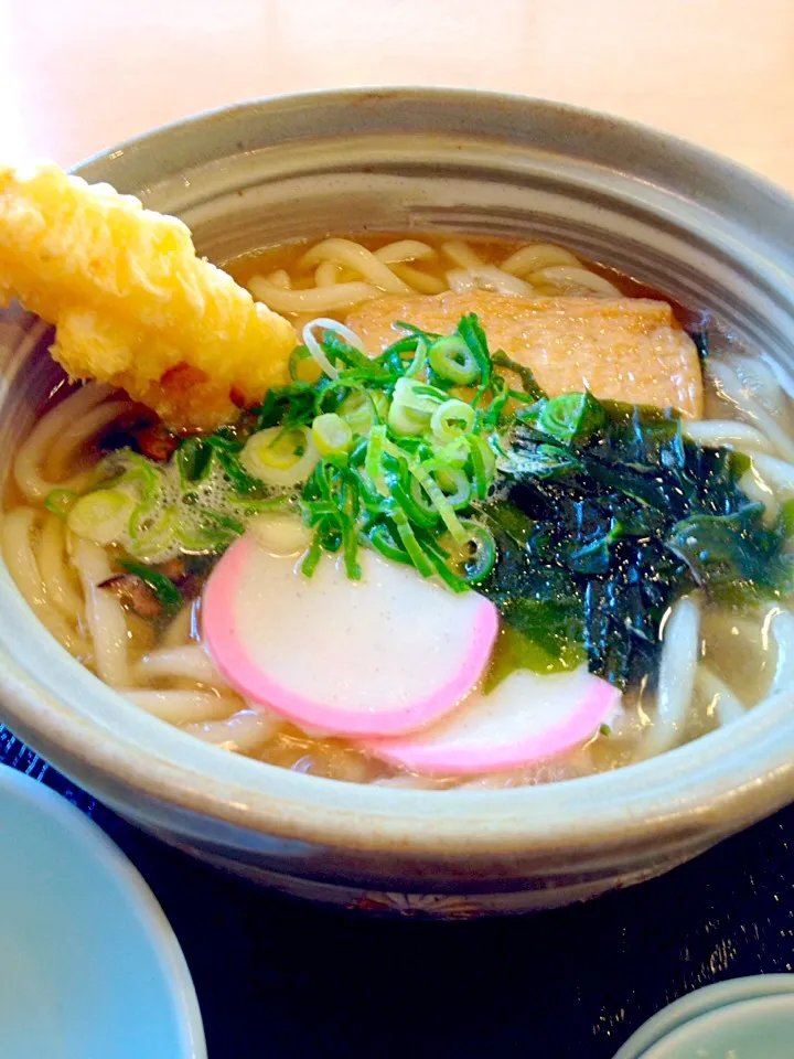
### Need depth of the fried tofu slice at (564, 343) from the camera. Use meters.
0.299

